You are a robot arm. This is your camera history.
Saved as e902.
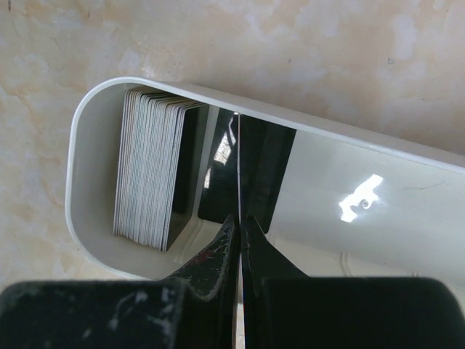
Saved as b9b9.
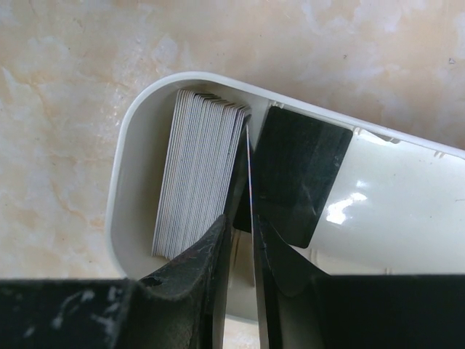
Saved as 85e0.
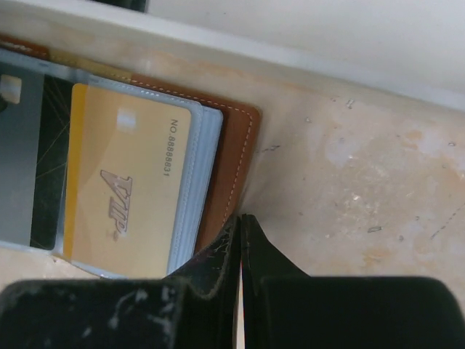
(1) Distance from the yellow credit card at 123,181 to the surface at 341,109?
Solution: Straight line: 100 mm.
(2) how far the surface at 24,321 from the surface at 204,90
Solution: They're about 121 mm apart.
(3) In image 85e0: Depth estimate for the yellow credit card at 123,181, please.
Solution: Around 141 mm.
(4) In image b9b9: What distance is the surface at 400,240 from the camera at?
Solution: Somewhere near 208 mm.
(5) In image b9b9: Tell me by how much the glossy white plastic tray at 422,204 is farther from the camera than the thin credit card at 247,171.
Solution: 28 mm more distance.
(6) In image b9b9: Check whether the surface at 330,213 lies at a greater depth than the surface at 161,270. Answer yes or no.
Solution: Yes
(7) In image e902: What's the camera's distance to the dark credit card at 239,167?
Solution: 219 mm or so.
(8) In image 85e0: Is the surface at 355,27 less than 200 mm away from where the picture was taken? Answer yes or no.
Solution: Yes
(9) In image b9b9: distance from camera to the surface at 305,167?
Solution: About 193 mm from the camera.
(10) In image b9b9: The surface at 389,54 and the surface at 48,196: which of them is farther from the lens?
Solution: The surface at 48,196 is the more distant one.
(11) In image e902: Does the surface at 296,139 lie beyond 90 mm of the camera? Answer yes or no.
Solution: Yes
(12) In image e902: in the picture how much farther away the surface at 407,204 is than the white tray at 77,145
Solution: 58 mm more distance.
